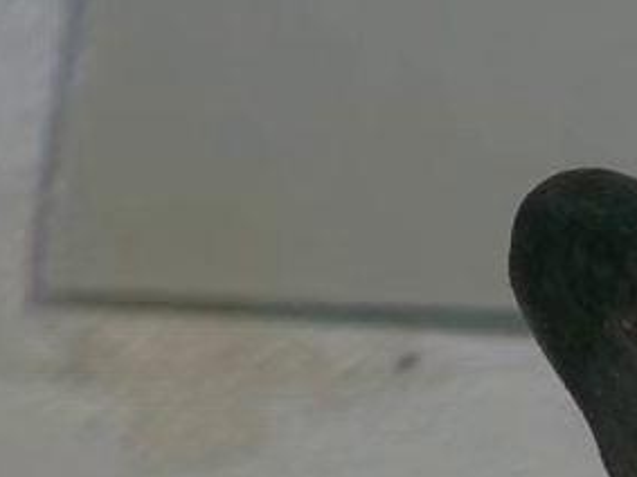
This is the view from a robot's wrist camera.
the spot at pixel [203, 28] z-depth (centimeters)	17
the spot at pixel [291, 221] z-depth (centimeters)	20
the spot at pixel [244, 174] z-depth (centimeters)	20
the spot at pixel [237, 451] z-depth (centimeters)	24
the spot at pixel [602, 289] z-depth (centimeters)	9
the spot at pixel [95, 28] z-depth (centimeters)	17
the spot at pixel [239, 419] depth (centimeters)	24
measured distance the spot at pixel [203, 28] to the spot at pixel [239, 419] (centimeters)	11
